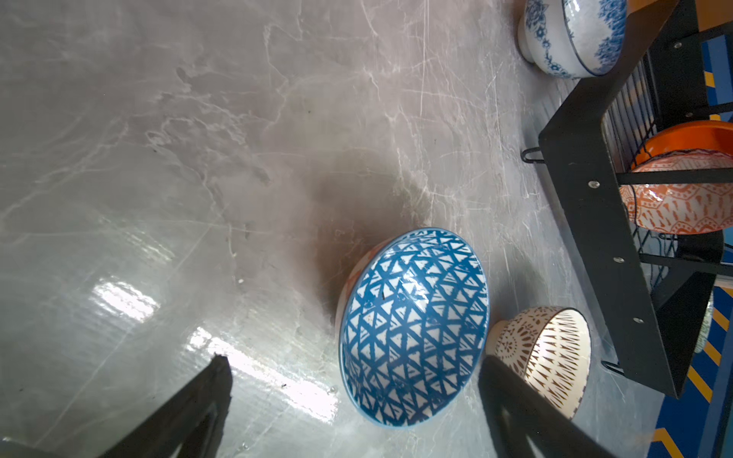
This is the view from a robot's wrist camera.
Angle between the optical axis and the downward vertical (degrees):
29°
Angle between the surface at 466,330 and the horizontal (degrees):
70°
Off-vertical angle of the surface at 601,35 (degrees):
19°
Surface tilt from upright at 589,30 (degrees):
22°
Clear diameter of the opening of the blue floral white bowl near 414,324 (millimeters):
108 millimetres
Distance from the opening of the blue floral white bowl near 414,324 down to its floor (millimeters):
46 millimetres
